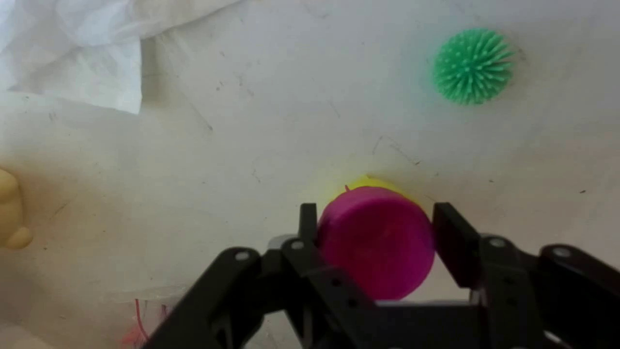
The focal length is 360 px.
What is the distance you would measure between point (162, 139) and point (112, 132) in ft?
0.086

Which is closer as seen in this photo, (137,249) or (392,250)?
(392,250)

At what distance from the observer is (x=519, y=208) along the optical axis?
0.250 metres

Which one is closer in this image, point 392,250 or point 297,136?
point 392,250

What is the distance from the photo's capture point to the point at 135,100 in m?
0.177

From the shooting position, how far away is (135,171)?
20.7 cm

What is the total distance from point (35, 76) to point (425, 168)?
21.7 centimetres

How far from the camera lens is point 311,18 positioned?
0.183 metres

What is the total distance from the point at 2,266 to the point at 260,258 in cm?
20.5

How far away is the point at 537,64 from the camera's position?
208 mm

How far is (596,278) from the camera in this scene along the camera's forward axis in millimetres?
103

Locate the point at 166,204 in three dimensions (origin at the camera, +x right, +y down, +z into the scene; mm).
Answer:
(-90, 17, 218)

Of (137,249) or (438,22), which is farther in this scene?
(137,249)

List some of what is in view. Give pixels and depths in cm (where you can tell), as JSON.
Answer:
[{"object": "green toy", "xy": [473, 67], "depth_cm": 18.0}, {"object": "pink bowl", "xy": [378, 247], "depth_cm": 18.2}, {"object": "yellow bowl", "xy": [372, 182]}]

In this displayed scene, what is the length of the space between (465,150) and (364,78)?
0.271ft

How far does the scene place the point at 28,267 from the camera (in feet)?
0.742

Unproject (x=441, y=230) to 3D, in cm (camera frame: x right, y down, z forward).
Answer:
(5.6, 2.4, 15.4)

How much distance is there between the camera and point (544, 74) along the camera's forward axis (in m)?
0.211
